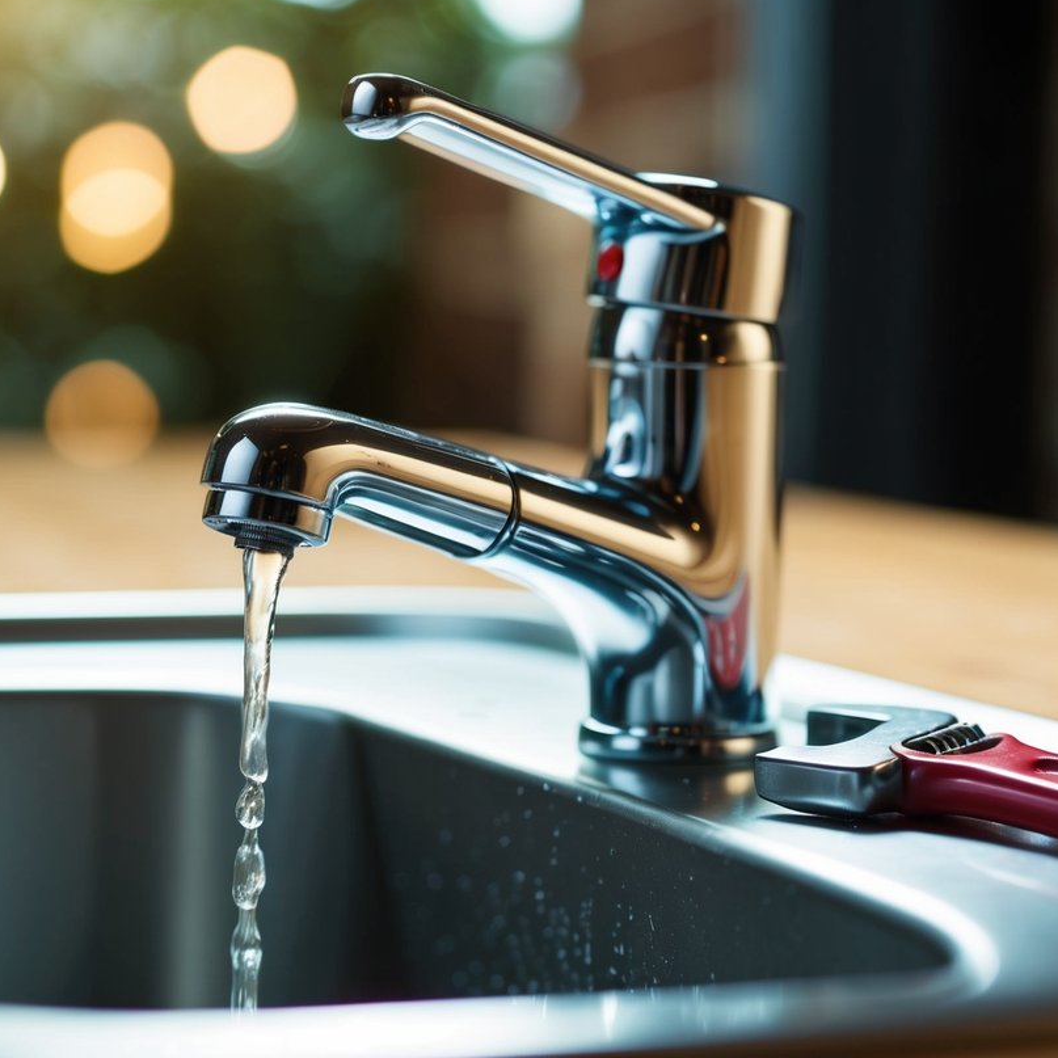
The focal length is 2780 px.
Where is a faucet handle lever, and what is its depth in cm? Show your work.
Position in the image: (508, 151)
Opposite edges: (349, 93), (715, 227)
Apparent size = sqrt((715 - 349)^2 + (227 - 93)^2) = 390 px
Physical size: about 9.2 cm
Depth = focal length * physical size / apparent size = 2780 * 9.2 / 390 = 65.6 cm
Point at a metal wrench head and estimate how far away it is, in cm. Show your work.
Position in the image: (844, 759)
Opposite edges: (759, 793), (953, 716)
Apparent size = sqrt((953 - 759)^2 + (793 - 716)^2) = 209 px
Physical size: about 4.9 cm
Depth = focal length * physical size / apparent size = 2780 * 4.9 / 209 = 65.2 cm
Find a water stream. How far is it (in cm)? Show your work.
Position in the image: (253, 772)
Opposite edges: (244, 1007), (262, 552)
Apparent size = sqrt((262 - 244)^2 + (1007 - 552)^2) = 455 px
Physical size: about 11.2 cm
Depth = focal length * physical size / apparent size = 2780 * 11.2 / 455 = 68.4 cm
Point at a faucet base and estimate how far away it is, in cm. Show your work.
Position in the image: (671, 744)
Opposite edges: (580, 742), (776, 745)
Apparent size = sqrt((776 - 580)^2 + (745 - 742)^2) = 196 px
Physical size: about 5.1 cm
Depth = focal length * physical size / apparent size = 2780 * 5.1 / 196 = 72.3 cm
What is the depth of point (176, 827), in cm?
81.6
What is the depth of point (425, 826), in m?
0.758
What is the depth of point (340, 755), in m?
0.792
